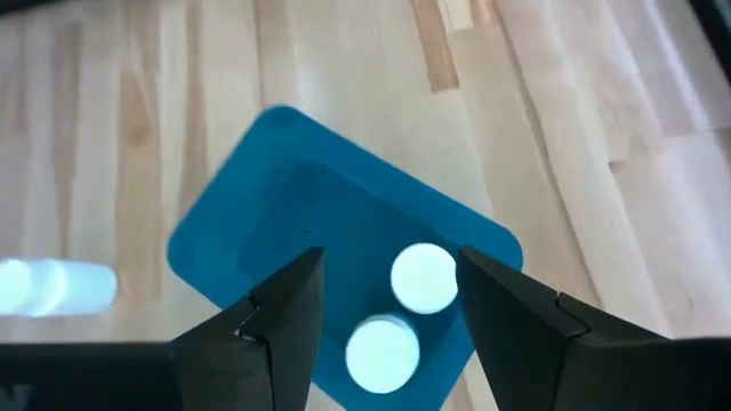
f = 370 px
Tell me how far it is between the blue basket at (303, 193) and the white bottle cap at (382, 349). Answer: 5.8 inches
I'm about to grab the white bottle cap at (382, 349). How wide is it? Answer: 1.5 inches
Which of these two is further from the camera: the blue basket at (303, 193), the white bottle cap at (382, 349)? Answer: the blue basket
